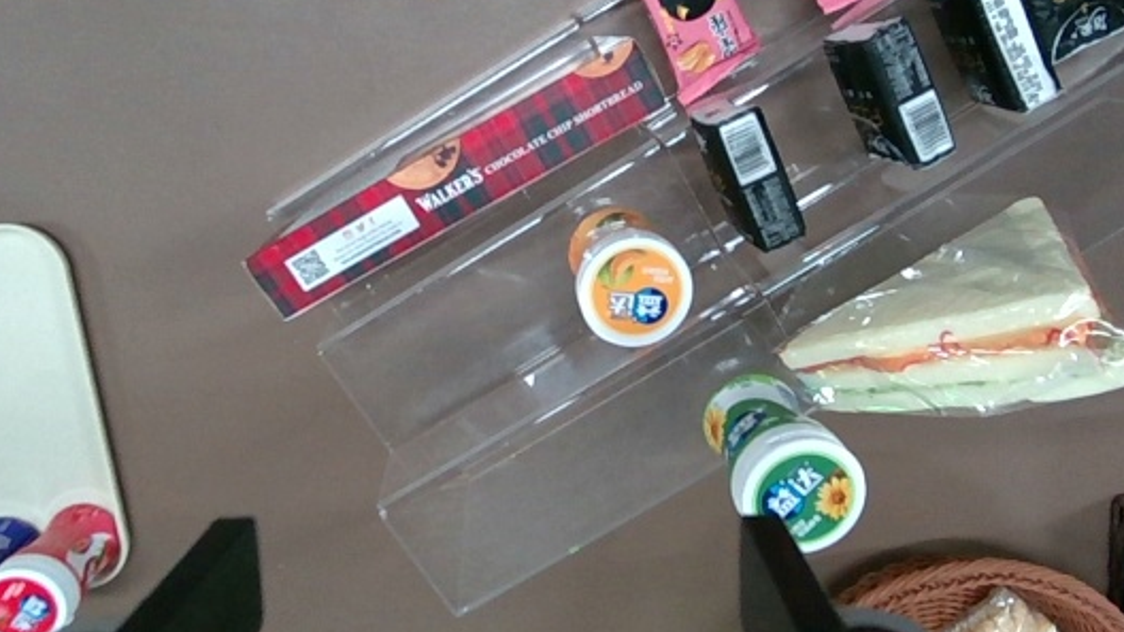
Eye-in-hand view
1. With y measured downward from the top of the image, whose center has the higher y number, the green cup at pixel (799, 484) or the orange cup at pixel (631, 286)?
the green cup
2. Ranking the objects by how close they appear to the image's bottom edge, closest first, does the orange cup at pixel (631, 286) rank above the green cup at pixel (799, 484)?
no
